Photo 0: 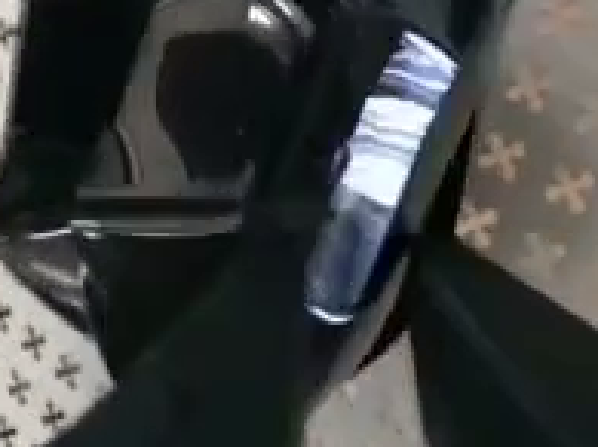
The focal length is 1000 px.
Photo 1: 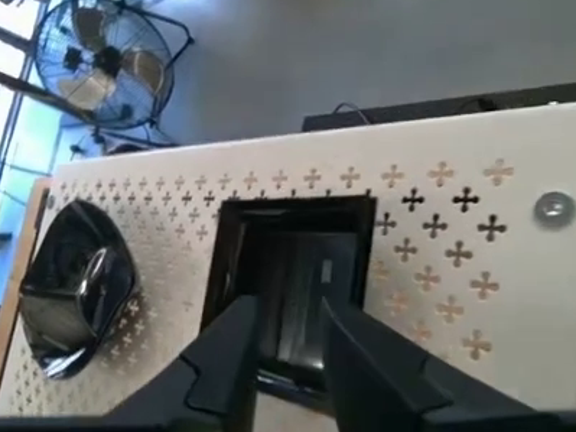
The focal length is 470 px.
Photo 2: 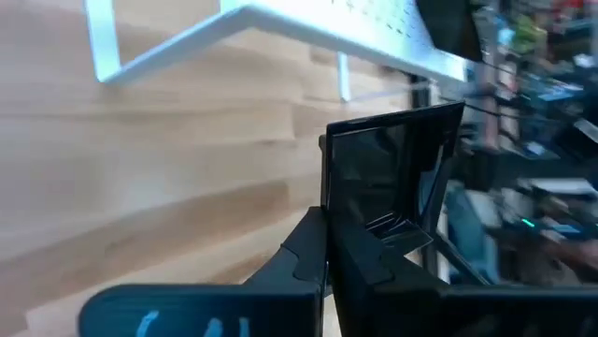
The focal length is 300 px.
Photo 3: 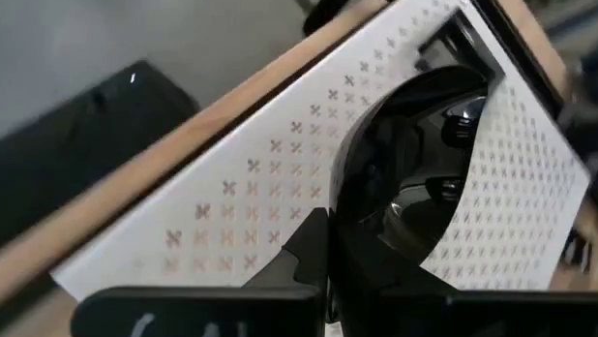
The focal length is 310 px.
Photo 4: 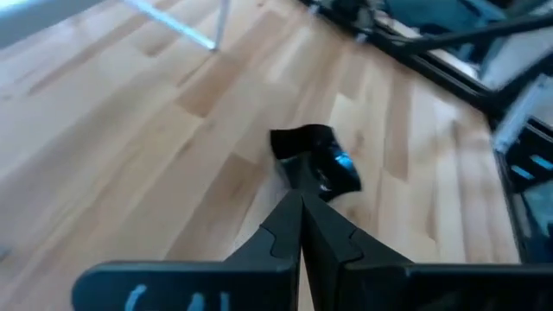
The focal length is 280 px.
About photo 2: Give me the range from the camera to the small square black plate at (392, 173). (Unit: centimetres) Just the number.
11.3
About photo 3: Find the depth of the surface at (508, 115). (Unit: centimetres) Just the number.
22.9
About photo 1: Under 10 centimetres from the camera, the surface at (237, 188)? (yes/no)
No
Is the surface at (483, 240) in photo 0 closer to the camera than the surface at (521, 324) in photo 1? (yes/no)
No
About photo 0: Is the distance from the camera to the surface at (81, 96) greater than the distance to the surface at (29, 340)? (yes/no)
No
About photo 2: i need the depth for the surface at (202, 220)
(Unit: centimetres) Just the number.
25.9
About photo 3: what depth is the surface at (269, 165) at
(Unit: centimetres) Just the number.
14.9
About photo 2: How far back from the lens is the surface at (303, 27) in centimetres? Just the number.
12.7
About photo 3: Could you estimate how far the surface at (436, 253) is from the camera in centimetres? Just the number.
18.1
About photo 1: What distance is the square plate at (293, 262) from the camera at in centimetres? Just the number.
15.9
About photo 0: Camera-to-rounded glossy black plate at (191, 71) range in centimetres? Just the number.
12.1
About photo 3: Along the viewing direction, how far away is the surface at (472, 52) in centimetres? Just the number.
22.5
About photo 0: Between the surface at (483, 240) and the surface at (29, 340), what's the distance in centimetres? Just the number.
11.0
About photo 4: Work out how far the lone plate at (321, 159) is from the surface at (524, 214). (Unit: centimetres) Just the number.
38.4
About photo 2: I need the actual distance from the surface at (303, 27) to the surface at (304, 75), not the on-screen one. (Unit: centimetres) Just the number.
24.6
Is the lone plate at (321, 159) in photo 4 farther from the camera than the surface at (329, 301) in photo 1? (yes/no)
Yes
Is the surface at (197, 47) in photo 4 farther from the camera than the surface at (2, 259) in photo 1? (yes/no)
No
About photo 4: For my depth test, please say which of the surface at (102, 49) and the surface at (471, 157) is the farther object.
surface at (471, 157)
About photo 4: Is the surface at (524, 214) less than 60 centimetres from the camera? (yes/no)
Yes
